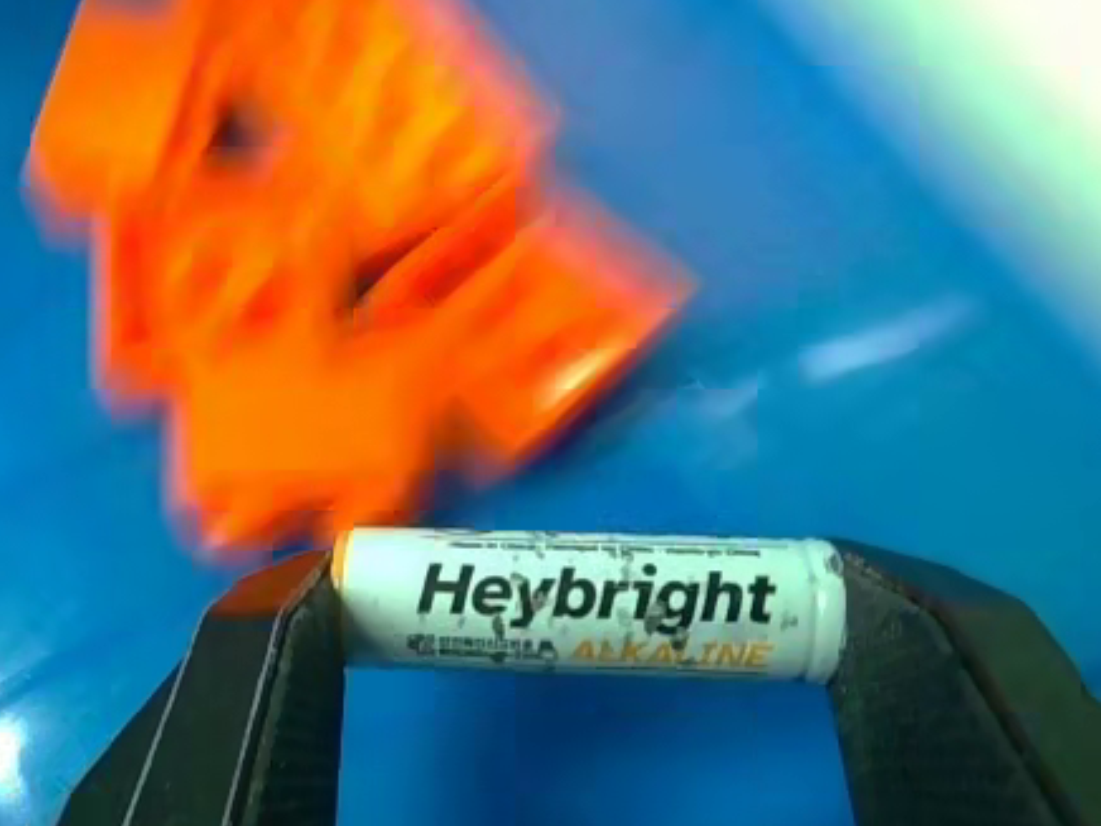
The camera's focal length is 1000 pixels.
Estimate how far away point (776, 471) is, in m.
0.141
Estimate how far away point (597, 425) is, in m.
0.144
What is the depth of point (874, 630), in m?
0.086
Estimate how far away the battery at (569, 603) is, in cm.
9.4
